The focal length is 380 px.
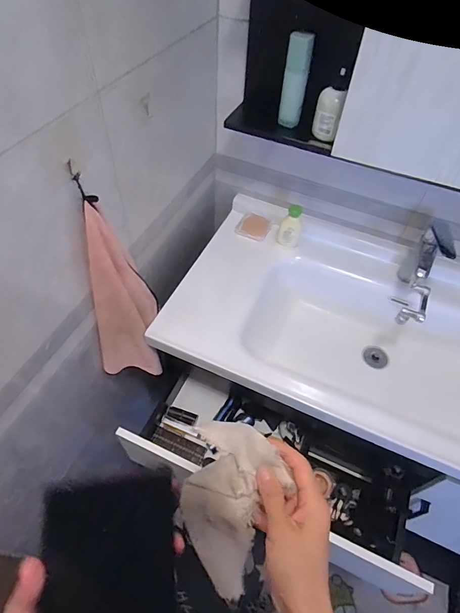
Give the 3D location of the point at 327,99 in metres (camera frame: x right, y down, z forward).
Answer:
(0.189, -0.401, 0.730)

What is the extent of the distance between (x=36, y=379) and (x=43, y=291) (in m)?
0.17

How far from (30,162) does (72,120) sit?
8.8 cm

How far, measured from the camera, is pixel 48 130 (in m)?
0.49

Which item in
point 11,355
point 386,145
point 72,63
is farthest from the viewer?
point 386,145

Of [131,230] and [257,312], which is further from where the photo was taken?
[257,312]

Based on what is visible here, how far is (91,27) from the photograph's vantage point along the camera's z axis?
1.649 feet

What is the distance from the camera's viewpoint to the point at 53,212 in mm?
551

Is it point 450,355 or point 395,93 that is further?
point 450,355

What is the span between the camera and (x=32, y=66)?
18.04 inches

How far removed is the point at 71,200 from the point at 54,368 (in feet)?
1.03

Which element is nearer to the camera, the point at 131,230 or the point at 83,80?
the point at 83,80

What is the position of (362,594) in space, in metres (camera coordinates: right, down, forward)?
(0.434, 0.941, 1.235)

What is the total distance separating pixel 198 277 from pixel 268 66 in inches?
18.57

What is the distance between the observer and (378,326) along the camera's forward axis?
1.01m

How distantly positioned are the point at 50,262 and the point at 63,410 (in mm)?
348

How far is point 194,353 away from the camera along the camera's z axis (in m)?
0.90

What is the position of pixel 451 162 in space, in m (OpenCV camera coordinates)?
(0.389, -0.253, 0.663)

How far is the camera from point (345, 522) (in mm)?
810

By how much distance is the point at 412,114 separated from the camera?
0.64 meters

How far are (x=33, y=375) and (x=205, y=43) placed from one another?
2.420 ft

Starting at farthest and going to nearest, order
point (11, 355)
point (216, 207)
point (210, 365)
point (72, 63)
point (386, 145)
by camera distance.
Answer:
point (216, 207) → point (210, 365) → point (386, 145) → point (11, 355) → point (72, 63)

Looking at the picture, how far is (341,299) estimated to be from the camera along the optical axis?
3.361 feet
